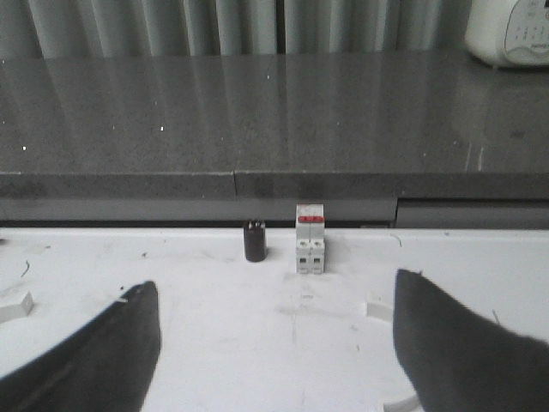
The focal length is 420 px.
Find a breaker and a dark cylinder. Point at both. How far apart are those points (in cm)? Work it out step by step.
Breaker: at (310, 215), depth: about 52.6 cm
Dark cylinder: at (254, 227), depth: about 54.3 cm
Offset in the image plane: about 7.2 cm
Depth offset = 54.3 - 52.6 = 1.7 cm
Straight-line distance = sqrt(offset in the image plane^2 + depth offset^2) = sqrt(7.2^2 + 1.7^2) = 7.4 cm
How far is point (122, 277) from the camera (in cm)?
55.0
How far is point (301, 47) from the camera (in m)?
1.166
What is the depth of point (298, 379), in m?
0.413
